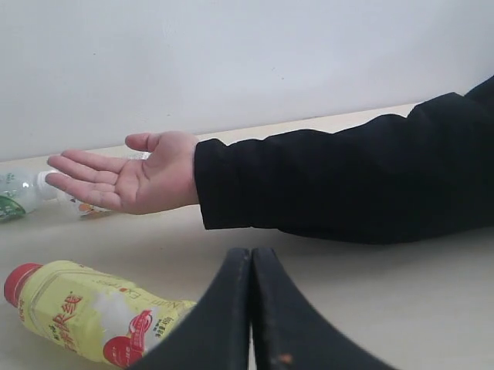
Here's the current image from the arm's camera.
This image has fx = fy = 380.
Turned a quarter turn counterclockwise, would the black-sleeved forearm sit above the yellow red-cap juice bottle at <85, 311> in the picture? yes
From the camera's view, does putting your hand on the left side of the black-sleeved forearm and pushing move the black-sleeved forearm toward the yellow red-cap juice bottle at <85, 311>? no
